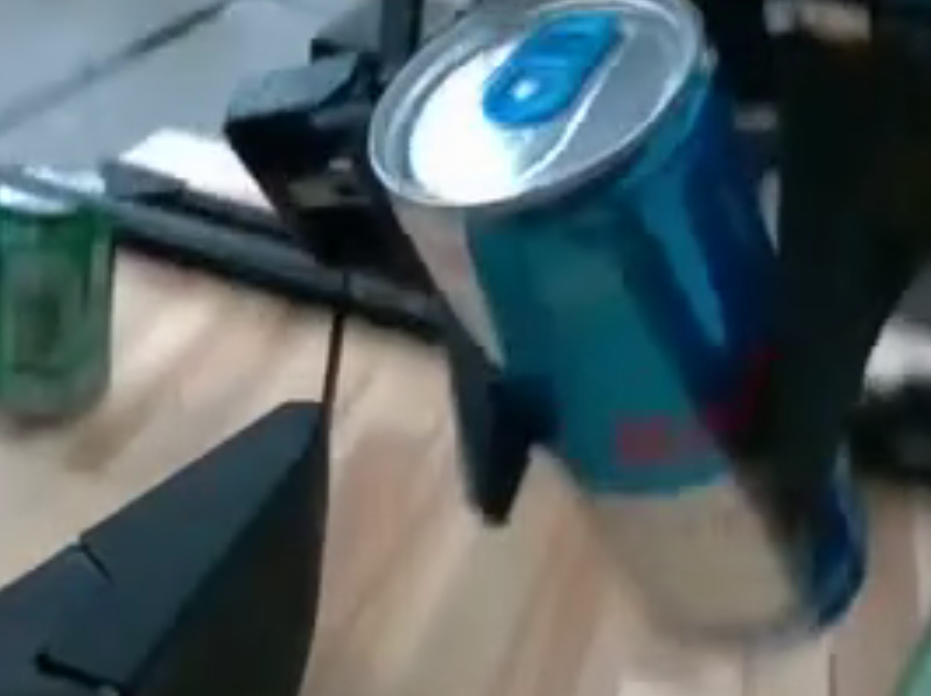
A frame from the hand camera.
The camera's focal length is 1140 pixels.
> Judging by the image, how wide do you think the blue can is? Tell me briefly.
The breadth of the blue can is about 4.5 centimetres.
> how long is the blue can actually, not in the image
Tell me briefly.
The length of the blue can is about 11.9 centimetres.
